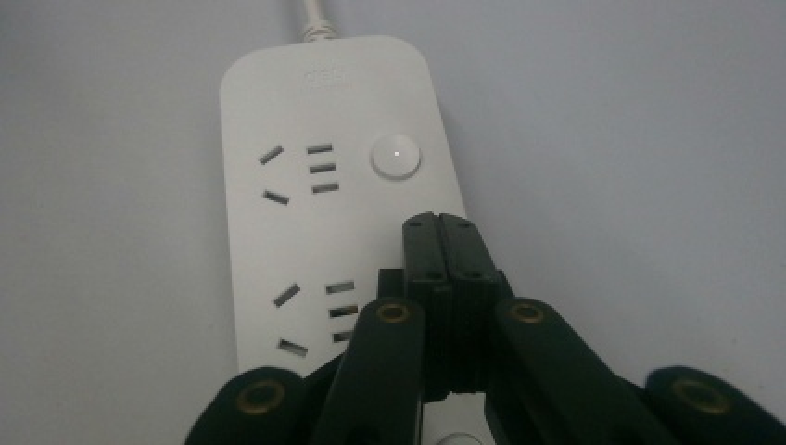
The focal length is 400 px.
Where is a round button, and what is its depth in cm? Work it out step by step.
Pixel: (395, 156)
Endpoints: (371, 156), (419, 156)
Apparent span = 419 - 371 = 48 px
Real span ≈ 1.4 cm
Depth = focal length * real span / apparent span = 400 * 1.4 / 48 = 11.7 cm
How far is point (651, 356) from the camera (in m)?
0.136
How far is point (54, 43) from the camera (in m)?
0.163
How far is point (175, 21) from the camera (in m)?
0.170
